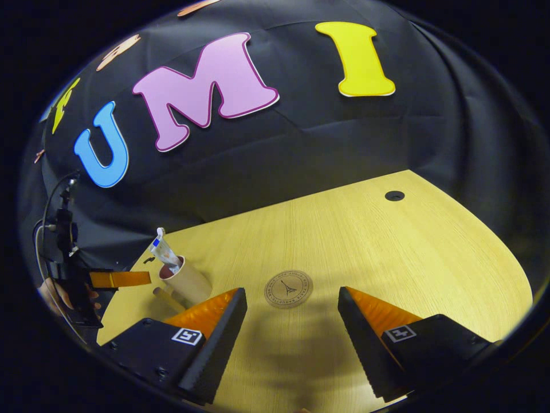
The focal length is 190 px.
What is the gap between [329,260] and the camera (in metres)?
0.332

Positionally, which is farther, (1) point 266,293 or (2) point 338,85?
(2) point 338,85

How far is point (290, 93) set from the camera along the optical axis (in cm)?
37.5

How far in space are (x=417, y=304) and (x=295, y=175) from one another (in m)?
0.480

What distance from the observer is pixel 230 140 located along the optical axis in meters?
0.452

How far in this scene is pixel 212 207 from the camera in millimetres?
619

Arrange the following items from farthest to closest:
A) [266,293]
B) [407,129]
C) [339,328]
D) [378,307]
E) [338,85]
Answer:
[407,129] → [338,85] → [266,293] → [339,328] → [378,307]

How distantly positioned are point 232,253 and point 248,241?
0.059 metres

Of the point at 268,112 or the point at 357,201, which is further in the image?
the point at 357,201

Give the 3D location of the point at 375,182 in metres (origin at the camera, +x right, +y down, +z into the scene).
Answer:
(0.321, -0.090, 0.524)

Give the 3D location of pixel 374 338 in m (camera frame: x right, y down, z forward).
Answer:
(0.052, 0.081, 0.062)

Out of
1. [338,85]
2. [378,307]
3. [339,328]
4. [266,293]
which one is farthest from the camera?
[338,85]

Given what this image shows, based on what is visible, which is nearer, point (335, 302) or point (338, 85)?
point (335, 302)

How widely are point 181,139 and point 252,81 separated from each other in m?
0.254

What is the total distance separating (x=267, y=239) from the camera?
470 mm

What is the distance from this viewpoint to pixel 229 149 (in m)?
0.470

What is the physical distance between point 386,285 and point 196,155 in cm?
56.2

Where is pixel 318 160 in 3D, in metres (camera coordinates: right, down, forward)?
(0.123, -0.150, 0.506)

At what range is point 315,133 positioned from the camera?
0.448 meters

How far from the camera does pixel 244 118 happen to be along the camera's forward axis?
1.359ft

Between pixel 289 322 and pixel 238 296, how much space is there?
0.173 metres

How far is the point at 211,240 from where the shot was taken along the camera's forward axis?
56.7cm

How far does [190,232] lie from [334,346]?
2.179ft
